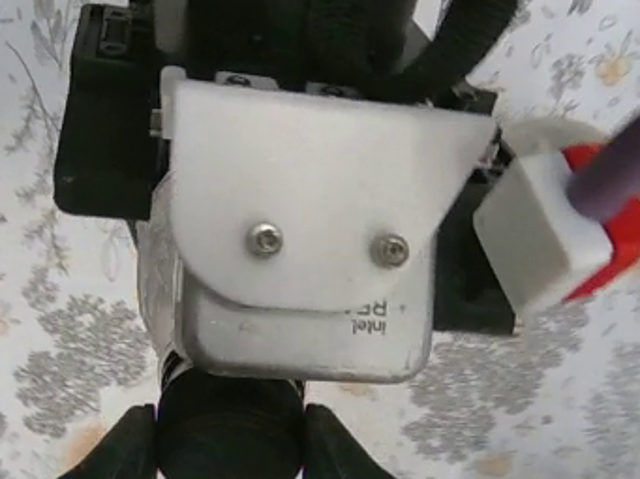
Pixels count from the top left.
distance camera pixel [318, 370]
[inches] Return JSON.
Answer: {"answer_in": 4.6}
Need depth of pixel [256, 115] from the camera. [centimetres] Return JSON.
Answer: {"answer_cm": 11.4}
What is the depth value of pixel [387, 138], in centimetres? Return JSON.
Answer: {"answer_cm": 11.8}
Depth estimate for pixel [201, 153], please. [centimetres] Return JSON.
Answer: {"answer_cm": 11.1}
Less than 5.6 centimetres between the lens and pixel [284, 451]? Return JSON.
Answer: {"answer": false}
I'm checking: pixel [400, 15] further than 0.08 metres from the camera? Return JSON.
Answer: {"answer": true}
